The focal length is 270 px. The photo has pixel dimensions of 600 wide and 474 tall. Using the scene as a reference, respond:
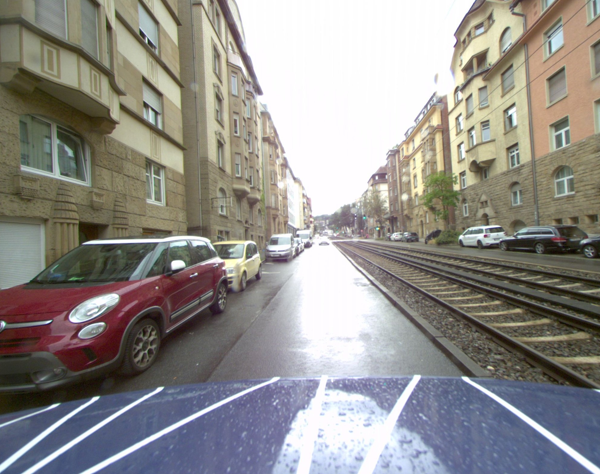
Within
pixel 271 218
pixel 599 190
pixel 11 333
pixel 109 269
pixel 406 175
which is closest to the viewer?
pixel 11 333

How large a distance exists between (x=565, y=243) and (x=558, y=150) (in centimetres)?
910

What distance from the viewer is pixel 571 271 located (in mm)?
8753

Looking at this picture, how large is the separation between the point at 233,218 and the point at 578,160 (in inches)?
918

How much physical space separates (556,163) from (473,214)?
11.2 metres

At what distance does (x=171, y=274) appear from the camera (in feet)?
13.5

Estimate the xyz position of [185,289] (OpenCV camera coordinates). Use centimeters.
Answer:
(-176, 82, 447)

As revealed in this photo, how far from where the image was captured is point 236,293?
8.35 meters

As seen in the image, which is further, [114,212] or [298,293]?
[114,212]

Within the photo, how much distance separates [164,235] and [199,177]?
5.95m

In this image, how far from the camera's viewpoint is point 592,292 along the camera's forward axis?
6.24 m

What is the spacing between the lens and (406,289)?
7.80 meters

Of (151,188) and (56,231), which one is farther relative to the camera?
(151,188)

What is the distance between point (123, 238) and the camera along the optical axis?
973 centimetres

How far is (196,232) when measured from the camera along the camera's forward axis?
17.1 metres

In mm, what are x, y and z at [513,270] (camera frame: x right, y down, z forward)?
(7851, 1228, 9326)

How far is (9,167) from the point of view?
21.9 ft

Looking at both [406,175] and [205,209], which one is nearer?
[205,209]

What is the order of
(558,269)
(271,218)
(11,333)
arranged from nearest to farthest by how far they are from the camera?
(11,333) → (558,269) → (271,218)

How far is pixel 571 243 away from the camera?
12.3 meters

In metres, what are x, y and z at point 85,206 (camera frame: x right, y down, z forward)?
(-6.09, -0.89, 8.50)

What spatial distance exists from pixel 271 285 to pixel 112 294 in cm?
657

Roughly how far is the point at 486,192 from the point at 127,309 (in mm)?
30208
